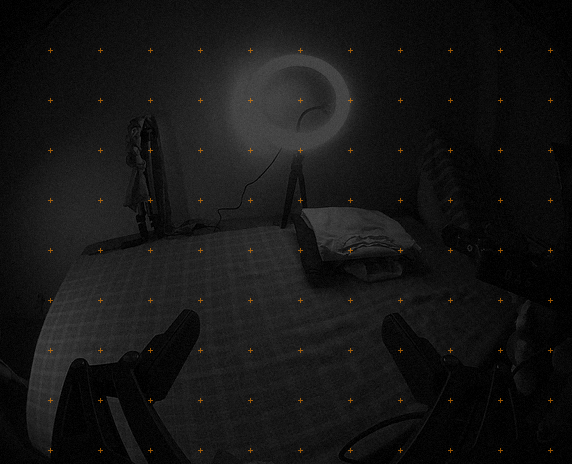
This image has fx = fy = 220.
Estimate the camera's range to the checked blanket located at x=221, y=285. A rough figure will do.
It's roughly 0.40 m from the lens.
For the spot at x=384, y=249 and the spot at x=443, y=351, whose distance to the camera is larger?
The spot at x=384, y=249 is further.
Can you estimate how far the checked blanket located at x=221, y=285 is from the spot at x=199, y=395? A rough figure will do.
Roughly 0.22 m in a straight line.
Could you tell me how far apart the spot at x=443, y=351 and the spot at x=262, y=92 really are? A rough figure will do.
Roughly 0.69 m in a straight line.
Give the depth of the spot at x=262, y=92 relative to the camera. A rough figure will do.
Roughly 0.45 m from the viewpoint.
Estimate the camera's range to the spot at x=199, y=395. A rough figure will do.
Its depth is about 0.22 m.
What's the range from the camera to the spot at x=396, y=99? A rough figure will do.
It's about 0.57 m away.
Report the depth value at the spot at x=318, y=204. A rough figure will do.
It's about 0.72 m away.
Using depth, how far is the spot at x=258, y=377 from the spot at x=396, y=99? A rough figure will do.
Roughly 0.87 m in a straight line.
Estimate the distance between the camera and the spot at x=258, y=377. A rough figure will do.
That's 0.26 m.
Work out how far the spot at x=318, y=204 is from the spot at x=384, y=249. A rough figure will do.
They're about 0.32 m apart.
